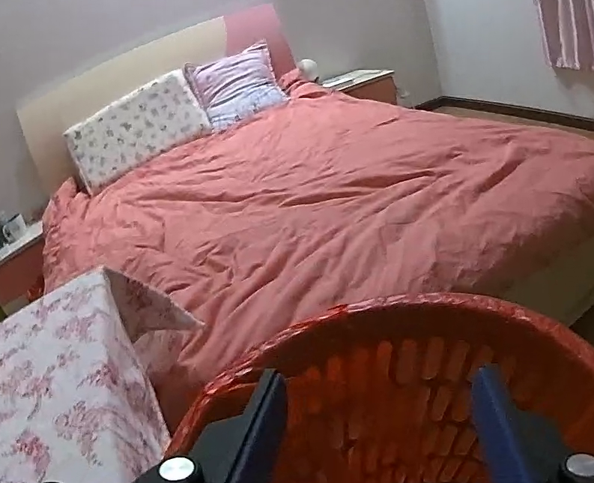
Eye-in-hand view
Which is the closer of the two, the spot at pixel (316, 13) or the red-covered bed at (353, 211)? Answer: The red-covered bed at (353, 211)
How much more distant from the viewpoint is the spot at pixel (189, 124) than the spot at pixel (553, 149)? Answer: 1.17 m
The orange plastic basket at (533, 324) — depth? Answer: 0.25 m
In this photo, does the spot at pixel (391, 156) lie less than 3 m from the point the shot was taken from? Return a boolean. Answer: True
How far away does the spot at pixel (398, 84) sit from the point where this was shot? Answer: 2.92 m
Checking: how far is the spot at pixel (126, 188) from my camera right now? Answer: 1.86 m
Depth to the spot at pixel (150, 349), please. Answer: 0.67 m
